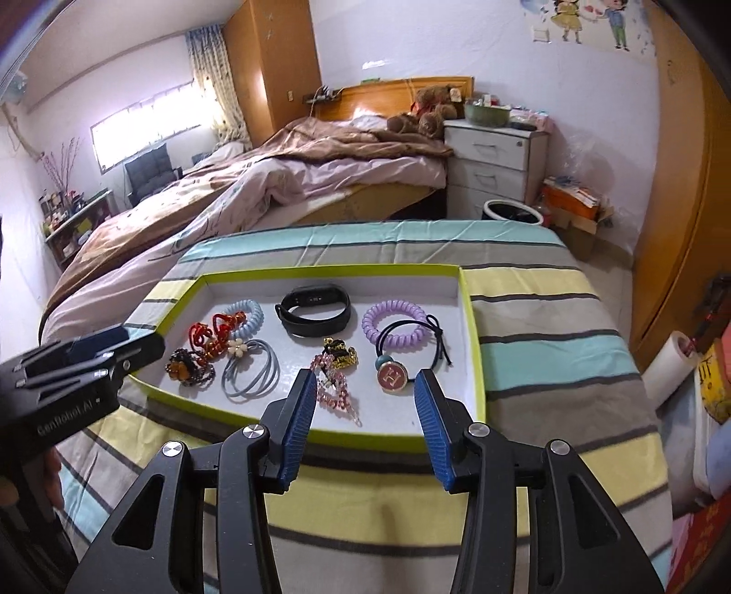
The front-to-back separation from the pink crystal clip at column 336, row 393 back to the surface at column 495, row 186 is 84.9 centimetres.
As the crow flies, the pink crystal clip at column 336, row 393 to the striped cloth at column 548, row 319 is 19.4 centimetres.
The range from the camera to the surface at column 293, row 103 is 189.8 centimetres.
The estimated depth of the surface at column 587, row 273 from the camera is 101.2 centimetres.
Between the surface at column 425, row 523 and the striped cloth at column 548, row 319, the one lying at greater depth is the striped cloth at column 548, row 319.
